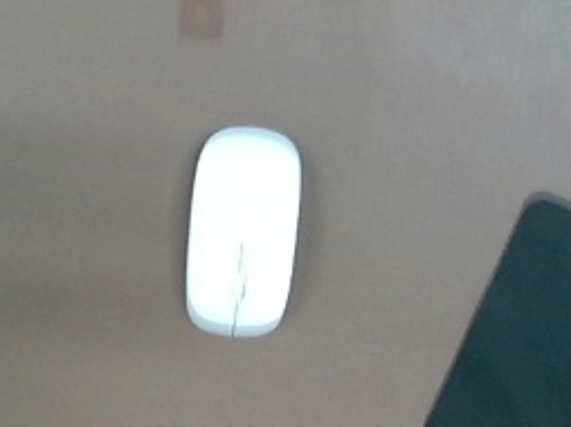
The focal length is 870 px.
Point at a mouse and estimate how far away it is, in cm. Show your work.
Pixel: (248, 167)
Edges: (234, 336), (252, 126)
Size in the image = √((252 − 234)² + (336 − 126)²) = 211 px
True size ≈ 11.9 cm
Distance from the camera = focal length × true size / size in the image = 870 × 11.9 / 211 = 49.1 cm
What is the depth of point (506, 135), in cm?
49.4
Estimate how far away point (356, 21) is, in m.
0.480
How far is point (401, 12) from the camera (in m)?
0.480
